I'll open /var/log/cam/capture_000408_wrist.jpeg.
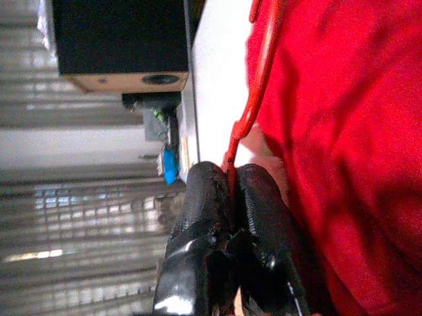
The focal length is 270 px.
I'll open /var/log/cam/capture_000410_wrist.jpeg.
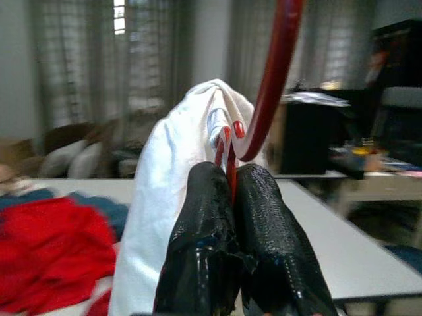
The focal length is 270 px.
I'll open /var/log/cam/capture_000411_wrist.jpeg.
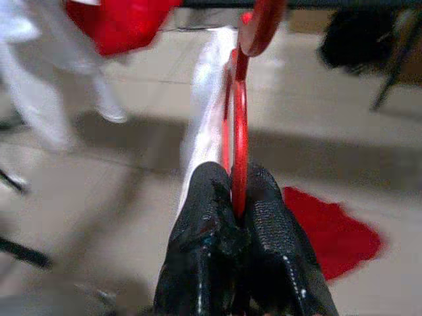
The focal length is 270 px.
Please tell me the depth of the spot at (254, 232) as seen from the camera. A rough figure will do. Estimated at 0.06 m.
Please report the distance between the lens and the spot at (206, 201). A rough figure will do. The spot at (206, 201) sits about 0.06 m away.
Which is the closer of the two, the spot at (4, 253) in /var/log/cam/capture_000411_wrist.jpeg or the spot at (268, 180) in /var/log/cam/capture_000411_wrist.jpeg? That's the spot at (268, 180) in /var/log/cam/capture_000411_wrist.jpeg.
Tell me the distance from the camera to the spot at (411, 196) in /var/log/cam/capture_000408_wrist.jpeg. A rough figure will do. 0.09 m from the camera.
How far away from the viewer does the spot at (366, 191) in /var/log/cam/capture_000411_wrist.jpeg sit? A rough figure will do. Looks like 0.86 m.
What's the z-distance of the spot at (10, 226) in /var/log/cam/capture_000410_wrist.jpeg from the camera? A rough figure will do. Approximately 0.53 m.
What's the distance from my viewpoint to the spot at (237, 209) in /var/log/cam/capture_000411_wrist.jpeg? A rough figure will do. About 0.07 m.
